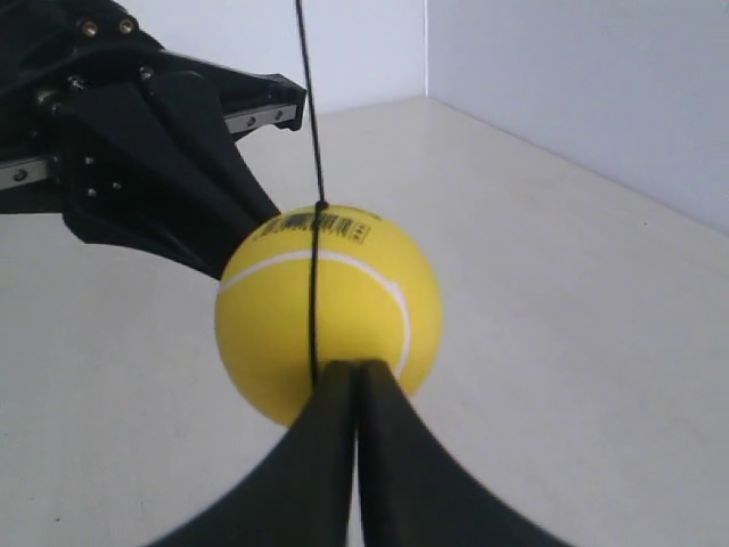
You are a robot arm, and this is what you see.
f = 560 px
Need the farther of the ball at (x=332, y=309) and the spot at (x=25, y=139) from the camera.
the spot at (x=25, y=139)
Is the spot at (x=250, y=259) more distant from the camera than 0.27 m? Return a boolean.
false
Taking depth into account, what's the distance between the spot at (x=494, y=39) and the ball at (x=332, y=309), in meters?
0.734 m
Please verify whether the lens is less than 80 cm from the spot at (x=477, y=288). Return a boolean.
true
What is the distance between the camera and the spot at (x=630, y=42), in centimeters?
55.3 cm
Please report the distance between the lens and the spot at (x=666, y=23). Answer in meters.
0.510 m
